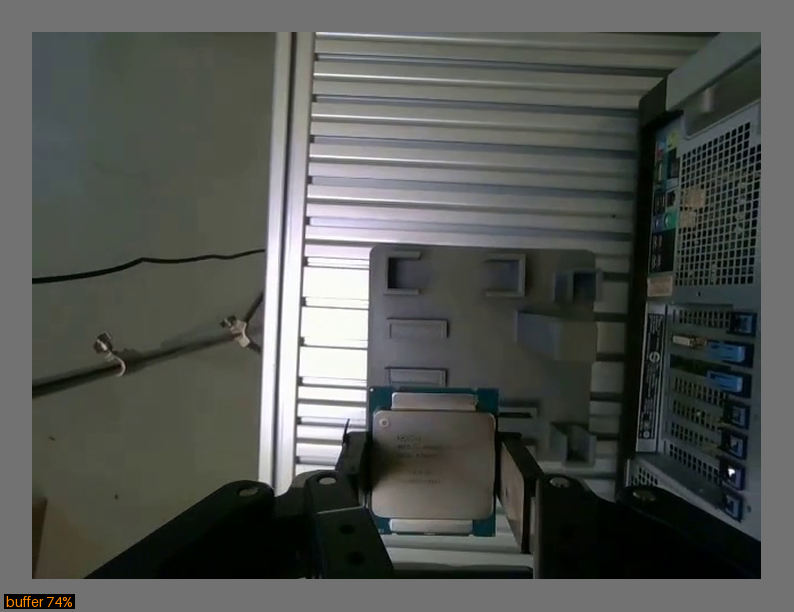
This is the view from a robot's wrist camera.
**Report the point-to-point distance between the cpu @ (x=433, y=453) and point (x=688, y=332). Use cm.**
About 33.0 centimetres.

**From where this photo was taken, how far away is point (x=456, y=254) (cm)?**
About 43.5 centimetres.

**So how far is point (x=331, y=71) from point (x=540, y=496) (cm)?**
About 44.3 centimetres.

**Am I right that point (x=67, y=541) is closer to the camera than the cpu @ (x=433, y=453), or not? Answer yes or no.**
No.

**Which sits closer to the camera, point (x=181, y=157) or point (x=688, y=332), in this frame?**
Point (x=688, y=332).

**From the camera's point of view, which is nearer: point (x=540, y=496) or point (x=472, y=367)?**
Point (x=540, y=496).

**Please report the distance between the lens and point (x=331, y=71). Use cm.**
About 43.7 centimetres.

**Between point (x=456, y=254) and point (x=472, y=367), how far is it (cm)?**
About 11.0 centimetres.

